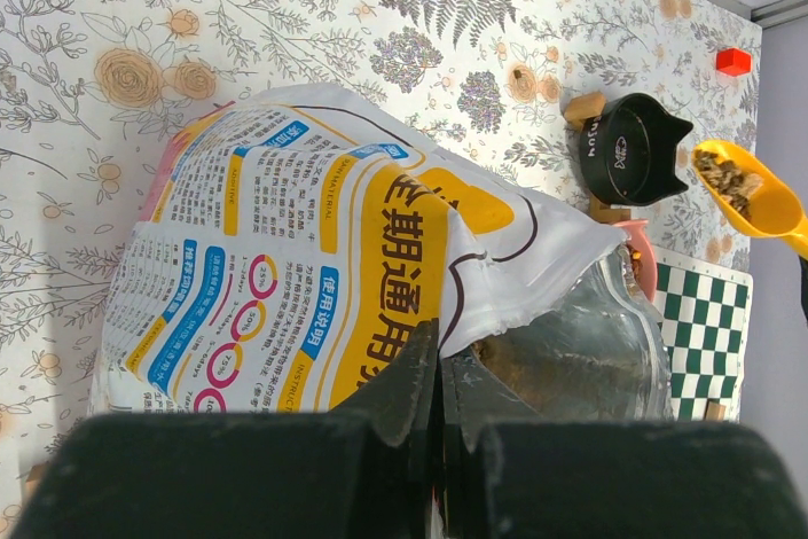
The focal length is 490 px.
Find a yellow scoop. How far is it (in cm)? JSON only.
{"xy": [778, 220], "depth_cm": 46.4}
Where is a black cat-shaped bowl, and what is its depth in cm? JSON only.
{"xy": [634, 134], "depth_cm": 58.7}
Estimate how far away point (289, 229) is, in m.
0.19
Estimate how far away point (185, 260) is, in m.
0.23
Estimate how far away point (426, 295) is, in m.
0.15
